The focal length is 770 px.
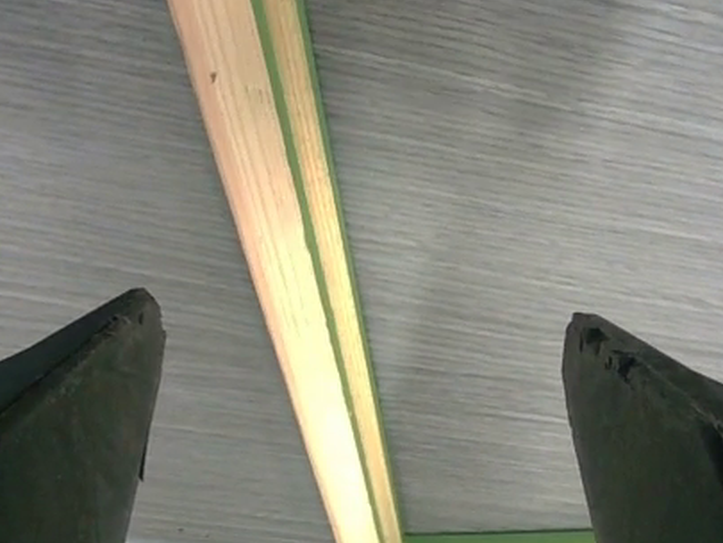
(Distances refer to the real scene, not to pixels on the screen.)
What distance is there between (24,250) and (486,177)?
0.409ft

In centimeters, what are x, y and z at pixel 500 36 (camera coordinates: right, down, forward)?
(2.9, -4.9, 15.7)

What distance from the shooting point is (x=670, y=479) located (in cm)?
9.6

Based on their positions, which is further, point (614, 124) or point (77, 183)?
point (77, 183)

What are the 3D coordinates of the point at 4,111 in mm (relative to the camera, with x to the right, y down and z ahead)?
(-82, -37, 177)

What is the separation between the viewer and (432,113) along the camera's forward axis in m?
0.171

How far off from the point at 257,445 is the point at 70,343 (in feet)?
0.525

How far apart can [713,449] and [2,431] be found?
0.256ft

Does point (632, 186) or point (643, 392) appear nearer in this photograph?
point (643, 392)

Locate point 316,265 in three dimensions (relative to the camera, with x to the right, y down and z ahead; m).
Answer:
(-0.011, -0.002, 0.186)

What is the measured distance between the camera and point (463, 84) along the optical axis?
166 mm

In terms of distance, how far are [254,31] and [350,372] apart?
11.2cm

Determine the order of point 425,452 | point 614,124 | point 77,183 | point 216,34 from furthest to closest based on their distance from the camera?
point 425,452
point 77,183
point 614,124
point 216,34

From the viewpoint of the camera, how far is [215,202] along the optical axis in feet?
0.634

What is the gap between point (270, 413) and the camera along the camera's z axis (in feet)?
0.841

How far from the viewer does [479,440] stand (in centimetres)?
26.0

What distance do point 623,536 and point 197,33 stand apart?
4.31 inches

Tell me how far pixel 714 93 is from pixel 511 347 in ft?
0.306

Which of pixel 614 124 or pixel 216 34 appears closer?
pixel 216 34

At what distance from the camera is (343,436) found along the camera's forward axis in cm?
22.9

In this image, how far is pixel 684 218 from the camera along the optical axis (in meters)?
0.189

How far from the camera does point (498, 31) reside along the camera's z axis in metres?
0.156

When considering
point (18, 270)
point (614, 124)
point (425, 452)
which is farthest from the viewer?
point (425, 452)
